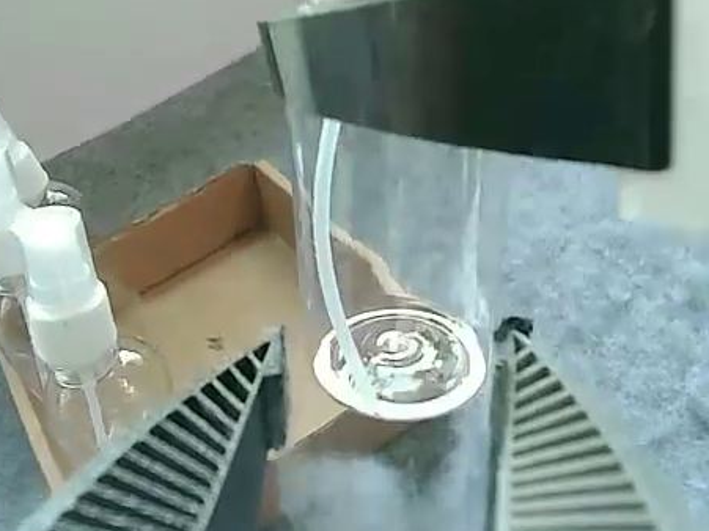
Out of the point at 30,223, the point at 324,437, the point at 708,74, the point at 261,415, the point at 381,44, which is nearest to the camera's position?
the point at 708,74

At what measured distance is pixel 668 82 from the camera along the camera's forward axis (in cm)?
7.0

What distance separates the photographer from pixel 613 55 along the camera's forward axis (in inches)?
2.80

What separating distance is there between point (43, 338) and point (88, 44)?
32.1 centimetres

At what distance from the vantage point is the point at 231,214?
375 millimetres

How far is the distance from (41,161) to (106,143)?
0.045 m

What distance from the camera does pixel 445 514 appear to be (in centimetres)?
26.5

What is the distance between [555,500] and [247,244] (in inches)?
12.01

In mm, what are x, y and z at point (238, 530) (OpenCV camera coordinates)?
(-18, 40, 108)

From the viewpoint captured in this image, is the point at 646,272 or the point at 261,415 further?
the point at 646,272

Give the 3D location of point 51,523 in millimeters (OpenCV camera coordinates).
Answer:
(-37, 32, 86)

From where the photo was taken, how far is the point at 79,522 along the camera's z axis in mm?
87

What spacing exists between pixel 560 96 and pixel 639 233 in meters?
0.294

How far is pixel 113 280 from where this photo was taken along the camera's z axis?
0.349 metres

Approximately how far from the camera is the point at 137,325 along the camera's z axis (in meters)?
0.350

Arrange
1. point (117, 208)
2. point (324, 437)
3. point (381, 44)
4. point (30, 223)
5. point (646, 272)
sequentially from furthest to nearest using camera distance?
1. point (117, 208)
2. point (646, 272)
3. point (324, 437)
4. point (30, 223)
5. point (381, 44)

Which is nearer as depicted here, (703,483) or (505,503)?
(505,503)

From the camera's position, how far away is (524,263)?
34.6 cm

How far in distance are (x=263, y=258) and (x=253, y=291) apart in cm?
2.2

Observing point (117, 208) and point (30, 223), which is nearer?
point (30, 223)

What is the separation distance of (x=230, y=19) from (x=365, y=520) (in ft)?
1.241

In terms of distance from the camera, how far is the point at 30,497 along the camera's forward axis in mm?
293

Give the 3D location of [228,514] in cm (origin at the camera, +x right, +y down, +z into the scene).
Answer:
(-1.8, 3.6, 10.3)
